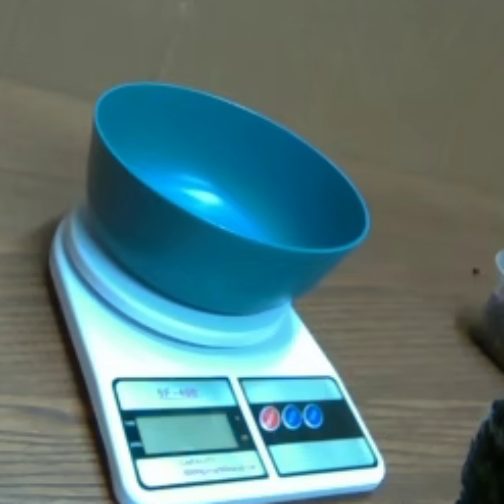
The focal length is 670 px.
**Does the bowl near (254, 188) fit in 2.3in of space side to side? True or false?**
False.

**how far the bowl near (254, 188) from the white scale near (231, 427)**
18.2cm.

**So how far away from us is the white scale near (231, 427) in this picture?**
32.4cm.

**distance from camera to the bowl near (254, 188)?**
45.6cm.

